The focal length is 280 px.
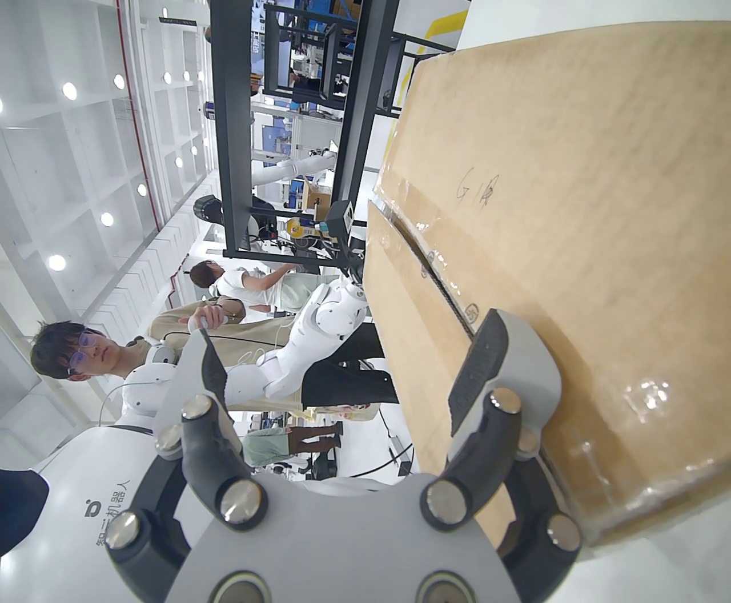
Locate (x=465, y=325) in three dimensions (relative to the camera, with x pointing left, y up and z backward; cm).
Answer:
(-5.4, -1.1, -14.0)

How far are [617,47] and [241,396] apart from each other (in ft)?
2.334

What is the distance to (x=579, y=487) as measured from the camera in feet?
0.250

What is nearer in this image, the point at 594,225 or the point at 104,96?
the point at 594,225

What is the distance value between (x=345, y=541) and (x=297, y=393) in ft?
2.991

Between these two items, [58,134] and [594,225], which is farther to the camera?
[58,134]

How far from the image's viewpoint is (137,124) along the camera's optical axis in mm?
4644

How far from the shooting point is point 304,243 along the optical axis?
0.845m

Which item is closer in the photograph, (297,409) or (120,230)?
(297,409)

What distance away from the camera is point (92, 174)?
13.689ft

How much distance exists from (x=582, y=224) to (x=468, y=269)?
60 millimetres

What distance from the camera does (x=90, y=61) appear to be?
3.742 metres

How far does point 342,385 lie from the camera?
0.989 metres

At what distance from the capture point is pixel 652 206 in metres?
0.064

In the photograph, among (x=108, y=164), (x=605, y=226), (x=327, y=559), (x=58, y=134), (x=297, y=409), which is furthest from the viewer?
(x=108, y=164)

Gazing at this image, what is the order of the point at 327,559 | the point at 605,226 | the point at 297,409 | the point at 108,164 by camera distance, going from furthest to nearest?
1. the point at 108,164
2. the point at 297,409
3. the point at 605,226
4. the point at 327,559

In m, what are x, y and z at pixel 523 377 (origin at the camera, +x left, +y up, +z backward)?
(-0.047, -0.020, -0.077)

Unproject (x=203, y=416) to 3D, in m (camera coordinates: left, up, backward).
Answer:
(0.041, -0.030, -0.076)

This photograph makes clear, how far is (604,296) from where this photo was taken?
0.074m

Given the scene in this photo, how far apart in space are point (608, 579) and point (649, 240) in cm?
31.9

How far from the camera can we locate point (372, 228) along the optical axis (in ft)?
0.997

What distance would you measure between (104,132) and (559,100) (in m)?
6.548

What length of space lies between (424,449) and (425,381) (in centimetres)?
4.3
